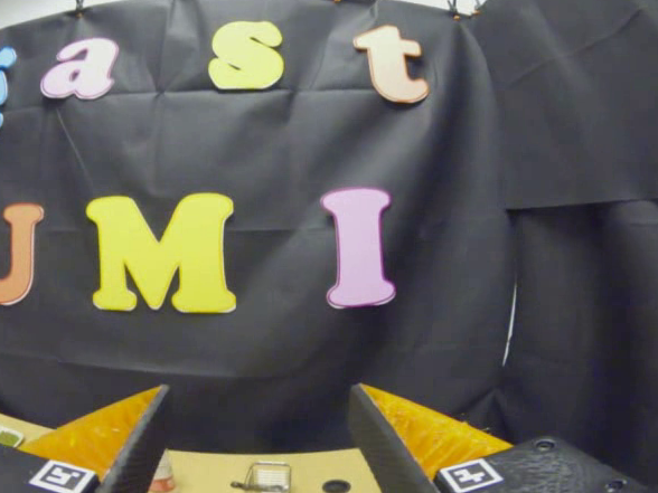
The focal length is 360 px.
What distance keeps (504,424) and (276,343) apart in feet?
2.28

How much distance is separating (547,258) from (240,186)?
763 millimetres

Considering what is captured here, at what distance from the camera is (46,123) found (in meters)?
0.68

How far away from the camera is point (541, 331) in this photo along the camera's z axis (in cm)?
75.0

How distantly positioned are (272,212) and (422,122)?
45.8 cm

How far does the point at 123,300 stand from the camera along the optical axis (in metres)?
0.74

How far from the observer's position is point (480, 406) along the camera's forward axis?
2.815 feet

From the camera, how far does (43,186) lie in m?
0.69

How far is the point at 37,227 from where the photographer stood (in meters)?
0.68

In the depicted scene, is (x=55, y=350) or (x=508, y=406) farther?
(x=508, y=406)

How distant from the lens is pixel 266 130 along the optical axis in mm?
806

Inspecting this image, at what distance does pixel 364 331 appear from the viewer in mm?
852

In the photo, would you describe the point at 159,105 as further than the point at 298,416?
No

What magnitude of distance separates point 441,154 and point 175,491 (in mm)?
1035

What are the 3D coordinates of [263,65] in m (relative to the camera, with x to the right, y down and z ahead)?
(-0.147, -0.524, 0.790)

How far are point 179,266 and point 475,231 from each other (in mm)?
718

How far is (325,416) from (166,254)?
0.62 metres

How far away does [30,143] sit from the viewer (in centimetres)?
66.8

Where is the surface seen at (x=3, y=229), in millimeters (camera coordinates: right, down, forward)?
(-834, -40, 651)

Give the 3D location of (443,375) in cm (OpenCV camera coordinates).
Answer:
(31.4, 38.4, 85.9)
